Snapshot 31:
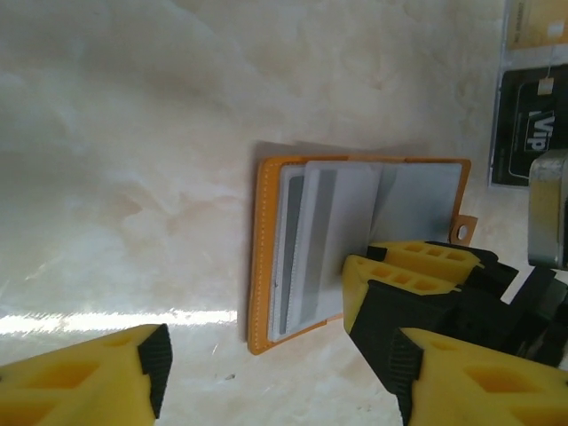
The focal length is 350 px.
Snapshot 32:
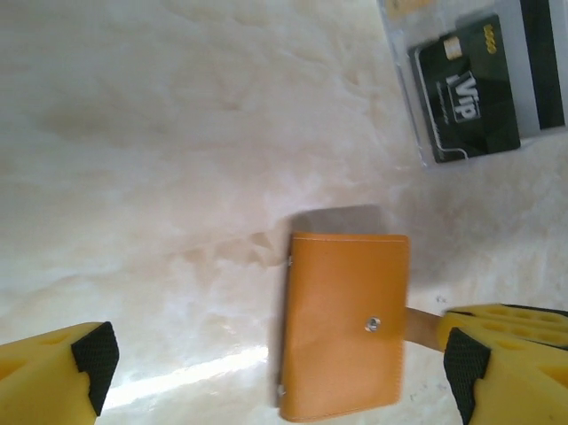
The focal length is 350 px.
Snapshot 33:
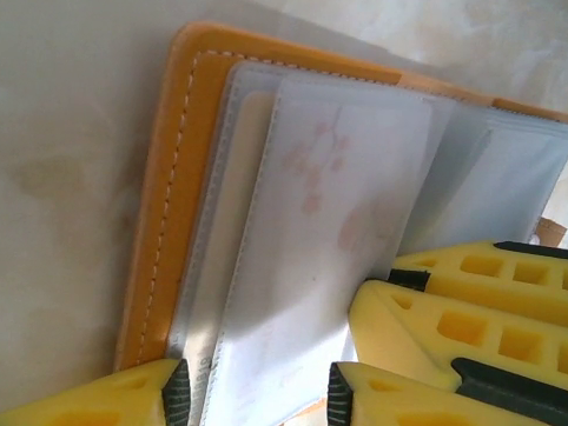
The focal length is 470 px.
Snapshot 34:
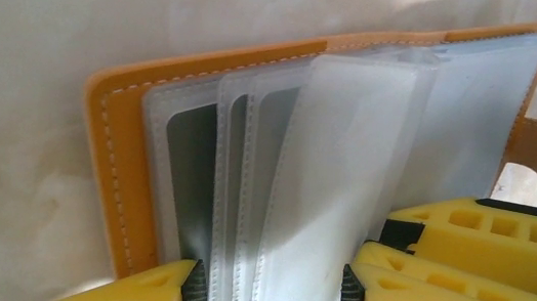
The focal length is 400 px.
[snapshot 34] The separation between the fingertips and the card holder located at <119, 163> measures 1.8 in.
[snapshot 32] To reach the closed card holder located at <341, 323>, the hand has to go right.
